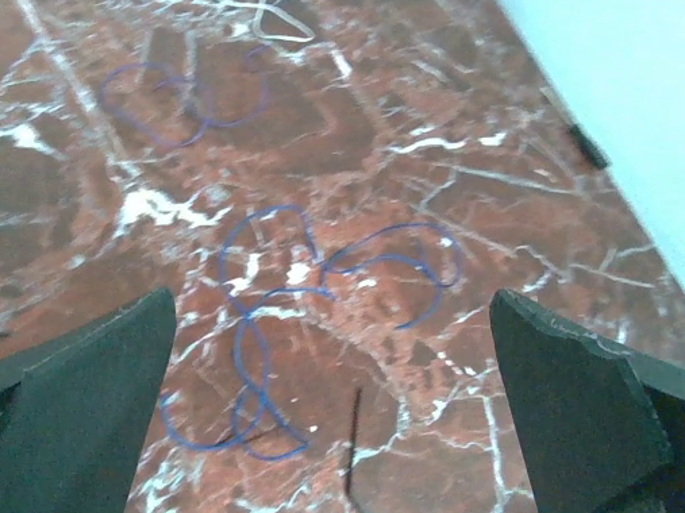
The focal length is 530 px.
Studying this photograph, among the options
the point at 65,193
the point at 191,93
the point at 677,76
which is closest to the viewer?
the point at 65,193

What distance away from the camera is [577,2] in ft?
2.54

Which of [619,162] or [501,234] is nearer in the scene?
[501,234]

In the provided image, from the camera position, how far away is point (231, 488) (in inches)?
13.72

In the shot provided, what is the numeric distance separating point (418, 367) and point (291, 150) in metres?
0.23

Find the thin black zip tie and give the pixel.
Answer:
(353, 447)

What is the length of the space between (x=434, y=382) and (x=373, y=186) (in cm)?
19.3

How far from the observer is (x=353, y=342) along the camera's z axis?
0.43 m

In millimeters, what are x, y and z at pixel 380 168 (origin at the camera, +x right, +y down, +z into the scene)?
(38, -90, 534)

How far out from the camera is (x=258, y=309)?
16.10 inches

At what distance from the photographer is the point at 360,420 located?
0.41 m

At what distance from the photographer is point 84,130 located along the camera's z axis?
404mm

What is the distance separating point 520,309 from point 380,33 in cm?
57.6

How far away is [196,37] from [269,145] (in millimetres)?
132

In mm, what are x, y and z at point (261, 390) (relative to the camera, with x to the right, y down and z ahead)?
(-58, 96, 384)

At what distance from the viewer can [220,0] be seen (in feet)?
1.75

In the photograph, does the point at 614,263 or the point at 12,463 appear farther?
the point at 614,263

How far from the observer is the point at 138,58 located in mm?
455
